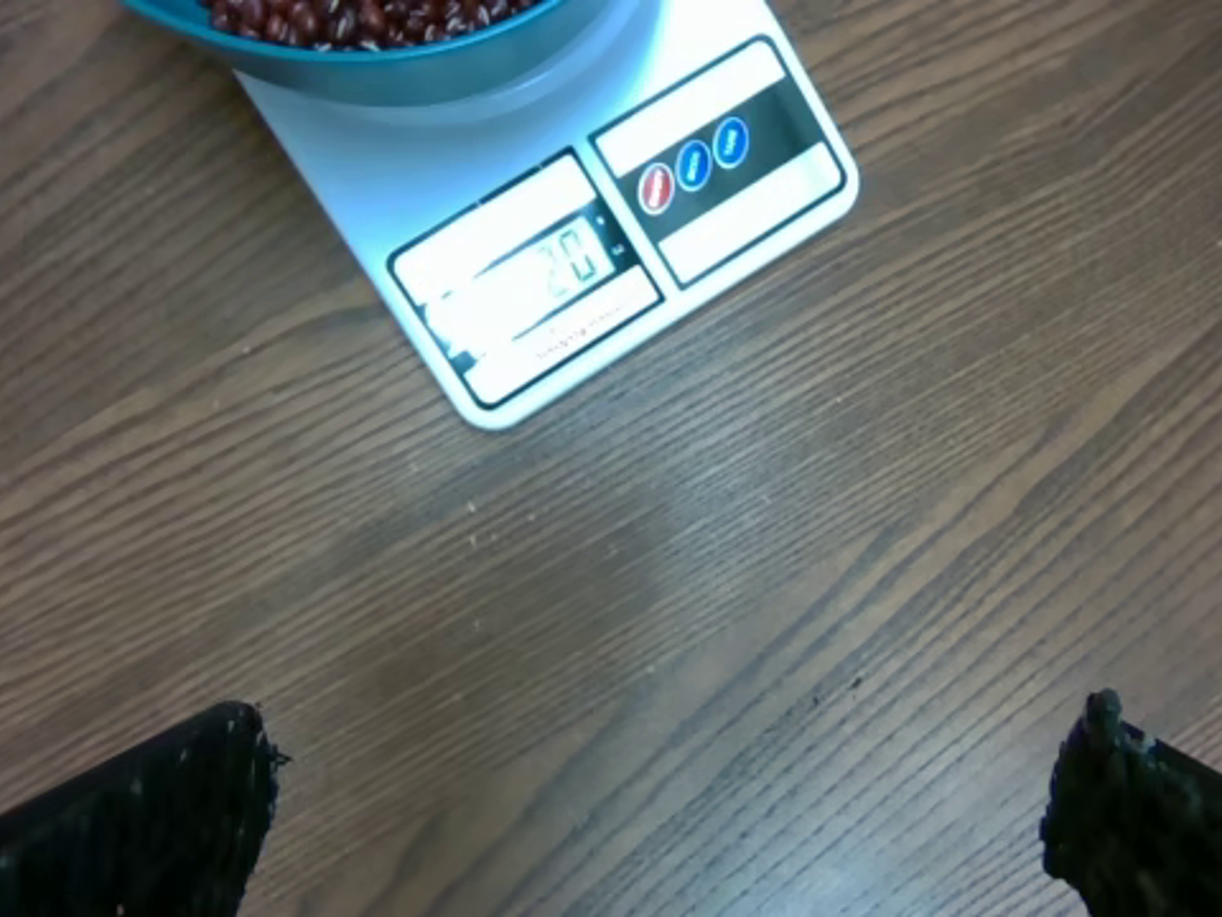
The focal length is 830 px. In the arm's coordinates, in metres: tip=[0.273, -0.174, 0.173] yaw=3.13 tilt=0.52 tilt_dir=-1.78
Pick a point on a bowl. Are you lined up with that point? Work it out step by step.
Bowl: pixel (411, 77)
Spot straight below the gripper: (611, 588)
Error right in the image ≈ -0.055 m
Error up in the image ≈ 0.133 m
Image right, in the arm's axes = (cos(yaw), sin(yaw)) = (cos(3.13), sin(3.13)) = (-1.000, 0.012)
Image up, in the arm's axes = (-sin(yaw), cos(yaw)) = (-0.012, -1.000)
Move = error right × image right + error up × image up = -0.055 × (-1.000, 0.012) + 0.133 × (-0.012, -1.000) = (0.053, -0.134) m
Target = tip + move = (0.273, -0.174) + (0.053, -0.134) = (0.326, -0.308) m
Length of the move = √(0.053² + (-0.134)²) = 0.144 m
Lined up (within 0.02 m)? 0.144 ≥ 0.02, so no
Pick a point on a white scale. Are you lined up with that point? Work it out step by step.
White scale: pixel (553, 207)
Spot straight below the gripper: (611, 588)
Error right in the image ≈ -0.020 m
Error up in the image ≈ 0.120 m
Image right, in the arm's axes = (cos(yaw), sin(yaw)) = (cos(3.13), sin(3.13)) = (-1.000, 0.012)
Image up, in the arm's axes = (-sin(yaw), cos(yaw)) = (-0.012, -1.000)
Move = error right × image right + error up × image up = -0.020 × (-1.000, 0.012) + 0.120 × (-0.012, -1.000) = (0.019, -0.120) m
Target = tip + move = (0.273, -0.174) + (0.019, -0.120) = (0.292, -0.294) m
Length of the move = √(0.019² + (-0.120)²) = 0.121 m
Lined up (within 0.02 m)? 0.121 ≥ 0.02, so no
